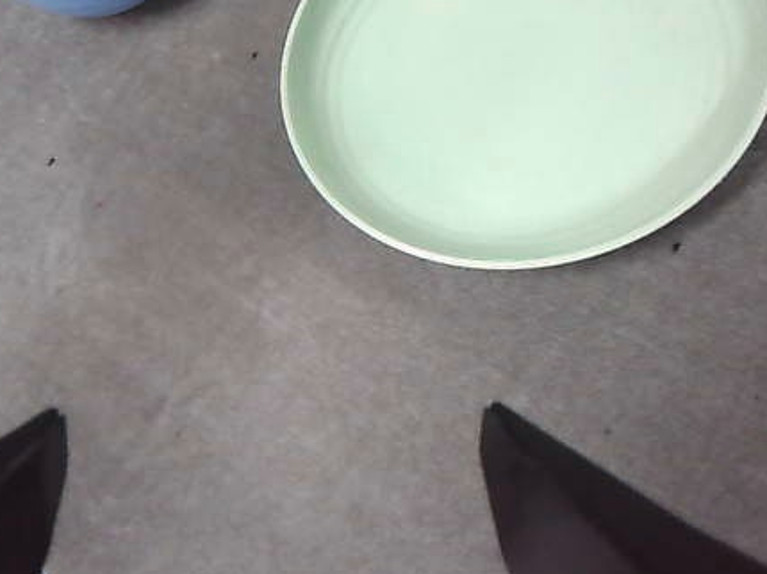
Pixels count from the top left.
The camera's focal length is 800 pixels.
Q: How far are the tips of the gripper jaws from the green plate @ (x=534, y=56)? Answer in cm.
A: 28.8
